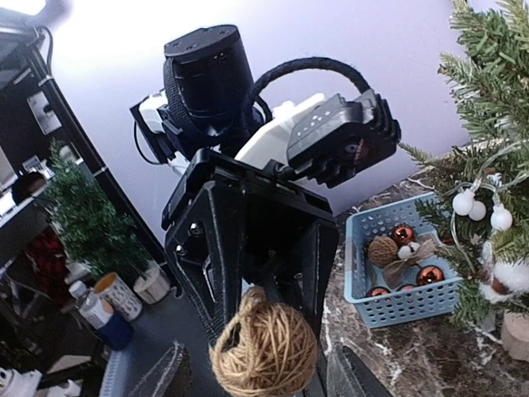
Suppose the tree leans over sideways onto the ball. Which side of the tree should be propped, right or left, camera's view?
Left.
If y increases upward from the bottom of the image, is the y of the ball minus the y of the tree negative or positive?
Negative.
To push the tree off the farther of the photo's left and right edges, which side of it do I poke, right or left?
Right.
